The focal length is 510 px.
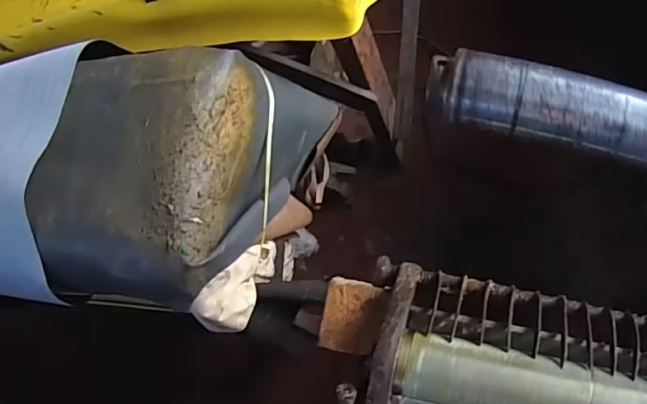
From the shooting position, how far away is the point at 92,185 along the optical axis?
0.562 m

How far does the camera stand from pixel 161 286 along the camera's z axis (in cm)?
55.1

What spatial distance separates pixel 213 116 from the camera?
1.863 feet

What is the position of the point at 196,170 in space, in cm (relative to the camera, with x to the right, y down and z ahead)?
(-13.9, -3.9, 54.6)

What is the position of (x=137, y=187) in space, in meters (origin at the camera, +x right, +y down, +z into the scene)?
(-0.208, -0.025, 0.545)

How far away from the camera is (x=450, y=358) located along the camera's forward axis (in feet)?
0.802

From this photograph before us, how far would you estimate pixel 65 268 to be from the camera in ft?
1.885

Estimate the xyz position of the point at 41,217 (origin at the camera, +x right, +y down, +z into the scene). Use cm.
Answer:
(-35.6, -0.3, 57.4)

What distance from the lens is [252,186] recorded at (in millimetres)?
653

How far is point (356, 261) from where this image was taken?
1.287 m

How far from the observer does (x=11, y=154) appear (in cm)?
58.0

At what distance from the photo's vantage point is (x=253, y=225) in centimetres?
62.7
